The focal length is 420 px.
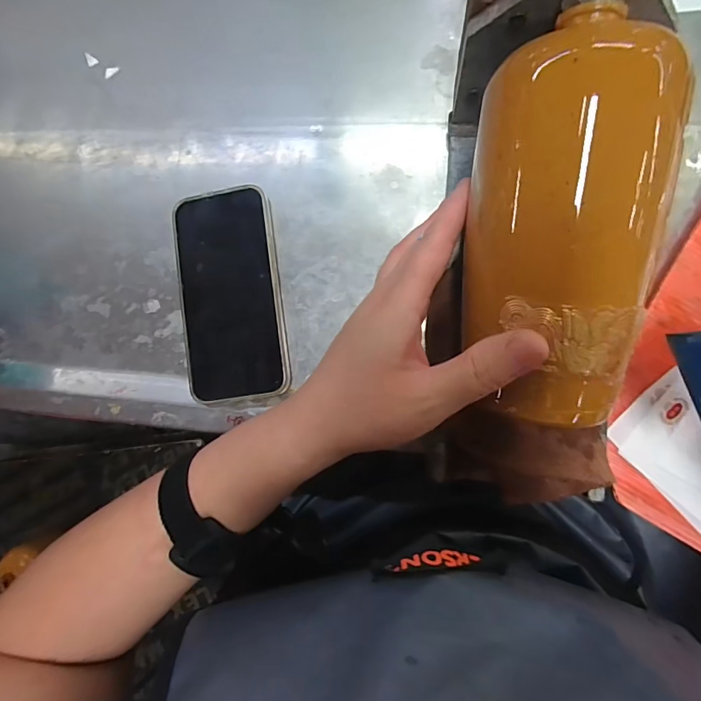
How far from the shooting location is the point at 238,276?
12.19 inches

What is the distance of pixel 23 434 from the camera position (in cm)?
106.2

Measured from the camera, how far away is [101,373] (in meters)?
0.338

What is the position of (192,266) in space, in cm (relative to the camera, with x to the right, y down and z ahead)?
(-12.0, -6.3, 31.9)

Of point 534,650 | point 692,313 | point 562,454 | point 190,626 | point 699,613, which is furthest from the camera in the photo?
point 699,613

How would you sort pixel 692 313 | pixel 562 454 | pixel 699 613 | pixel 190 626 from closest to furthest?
pixel 190 626, pixel 562 454, pixel 692 313, pixel 699 613

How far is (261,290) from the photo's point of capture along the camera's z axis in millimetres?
305

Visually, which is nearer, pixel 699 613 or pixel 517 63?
pixel 517 63

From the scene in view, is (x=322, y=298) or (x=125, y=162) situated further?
(x=125, y=162)

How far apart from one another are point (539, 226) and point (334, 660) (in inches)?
7.86

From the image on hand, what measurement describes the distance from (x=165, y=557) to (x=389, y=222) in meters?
0.256

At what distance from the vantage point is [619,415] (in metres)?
0.268

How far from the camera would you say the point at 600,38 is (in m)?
0.169

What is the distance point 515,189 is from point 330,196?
0.160 metres

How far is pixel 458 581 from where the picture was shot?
184mm

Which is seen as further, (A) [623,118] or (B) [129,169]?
(B) [129,169]

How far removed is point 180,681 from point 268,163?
12.52 inches

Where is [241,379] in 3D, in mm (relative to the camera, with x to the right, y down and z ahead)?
(-79, 21, 304)

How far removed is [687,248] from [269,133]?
30.0 centimetres

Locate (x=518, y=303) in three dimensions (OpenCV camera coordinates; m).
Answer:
(0.073, -0.021, 0.182)

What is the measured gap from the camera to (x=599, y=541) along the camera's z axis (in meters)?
0.334

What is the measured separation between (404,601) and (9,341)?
377mm

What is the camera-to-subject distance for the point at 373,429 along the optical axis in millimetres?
197
